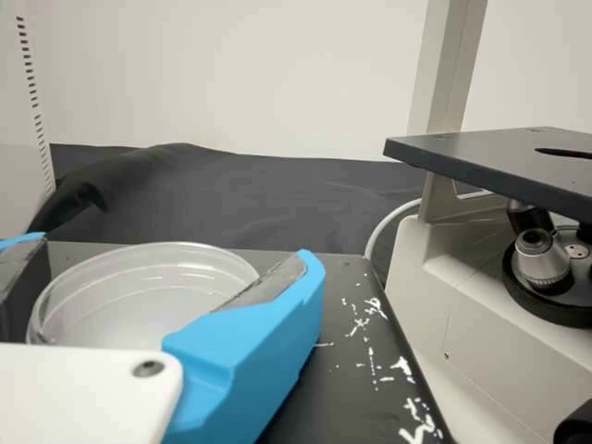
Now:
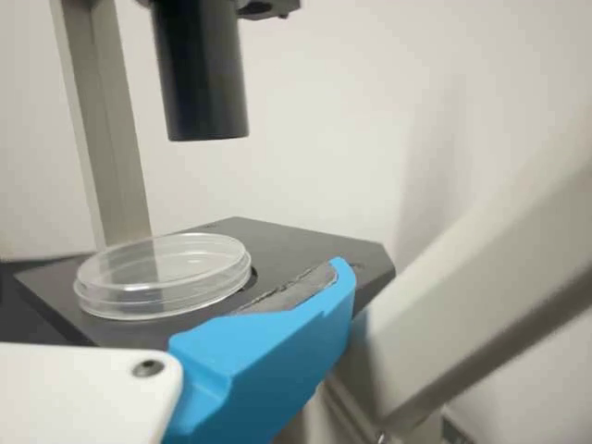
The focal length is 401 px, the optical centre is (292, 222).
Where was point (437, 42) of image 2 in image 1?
out of view
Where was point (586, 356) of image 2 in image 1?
out of view
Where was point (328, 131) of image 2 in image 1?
out of view
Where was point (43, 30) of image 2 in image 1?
out of view
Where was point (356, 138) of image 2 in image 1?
out of view
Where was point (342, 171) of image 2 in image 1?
out of view
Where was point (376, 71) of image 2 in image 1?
out of view
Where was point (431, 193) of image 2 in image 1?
out of view
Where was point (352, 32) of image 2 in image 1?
out of view
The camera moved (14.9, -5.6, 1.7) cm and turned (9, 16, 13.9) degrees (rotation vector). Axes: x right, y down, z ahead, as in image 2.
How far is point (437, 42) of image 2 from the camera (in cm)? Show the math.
In image 1: out of view, so can't triangulate
Depth ≈ 43.5 cm
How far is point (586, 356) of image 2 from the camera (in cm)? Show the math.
In image 1: out of view, so can't triangulate
Depth ≈ 36.9 cm
